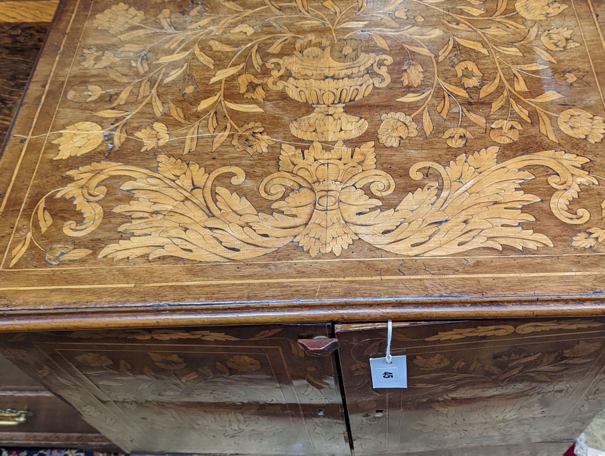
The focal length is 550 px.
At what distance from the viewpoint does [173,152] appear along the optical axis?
0.75 metres

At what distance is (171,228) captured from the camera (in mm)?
687

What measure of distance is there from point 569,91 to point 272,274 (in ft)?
1.61

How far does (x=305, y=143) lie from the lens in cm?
74

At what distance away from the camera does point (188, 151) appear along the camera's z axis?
0.75 m

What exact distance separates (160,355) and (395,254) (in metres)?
0.34

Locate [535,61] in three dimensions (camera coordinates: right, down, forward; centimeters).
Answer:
(35, -25, 77)

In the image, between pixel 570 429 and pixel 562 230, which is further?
pixel 570 429

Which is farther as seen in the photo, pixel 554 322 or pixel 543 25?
pixel 543 25

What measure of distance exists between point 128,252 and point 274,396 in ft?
1.06

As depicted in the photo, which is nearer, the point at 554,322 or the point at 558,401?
the point at 554,322

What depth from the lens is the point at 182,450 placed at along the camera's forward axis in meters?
1.07

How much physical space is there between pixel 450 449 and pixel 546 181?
0.60 metres

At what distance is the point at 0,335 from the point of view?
0.71m

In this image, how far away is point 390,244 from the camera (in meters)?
0.65

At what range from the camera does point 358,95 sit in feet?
2.55

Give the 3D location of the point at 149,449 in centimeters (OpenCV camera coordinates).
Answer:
(-28, 41, 108)

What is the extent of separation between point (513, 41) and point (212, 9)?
488 mm

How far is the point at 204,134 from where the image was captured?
761 millimetres

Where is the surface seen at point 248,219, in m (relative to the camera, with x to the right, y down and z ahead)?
(-0.06, -0.01, 0.68)

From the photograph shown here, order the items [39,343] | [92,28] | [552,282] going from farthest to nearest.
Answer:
[92,28] > [39,343] > [552,282]

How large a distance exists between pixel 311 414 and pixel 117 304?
0.39 m

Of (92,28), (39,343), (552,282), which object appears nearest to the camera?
(552,282)
